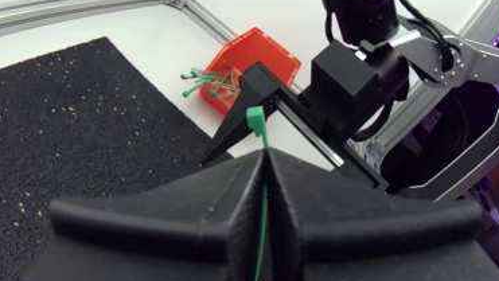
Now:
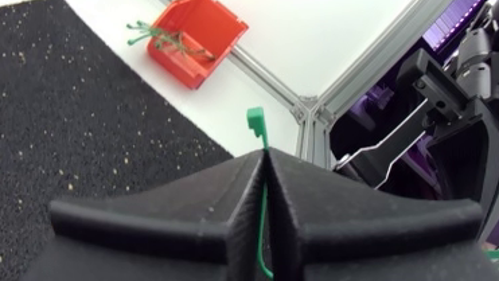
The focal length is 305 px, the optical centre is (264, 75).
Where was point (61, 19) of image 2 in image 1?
[109, 65]
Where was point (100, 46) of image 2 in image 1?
[152, 93]
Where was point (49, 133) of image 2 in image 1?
[107, 195]
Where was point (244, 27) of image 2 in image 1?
[296, 64]
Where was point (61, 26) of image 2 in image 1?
[110, 73]
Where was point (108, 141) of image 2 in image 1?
hidden
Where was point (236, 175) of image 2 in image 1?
on the gripper
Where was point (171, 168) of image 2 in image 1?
hidden
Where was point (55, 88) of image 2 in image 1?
[110, 144]
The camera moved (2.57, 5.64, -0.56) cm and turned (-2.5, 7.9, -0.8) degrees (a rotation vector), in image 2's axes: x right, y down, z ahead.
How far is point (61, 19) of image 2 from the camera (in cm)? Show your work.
Same point in image 1: (109, 65)
Lens distortion: too large to triangulate
Depth by eye ~ 43.9 cm
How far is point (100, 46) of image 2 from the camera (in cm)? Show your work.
Same point in image 1: (152, 93)
Lens distortion: too large to triangulate
Depth by eye ~ 47.2 cm
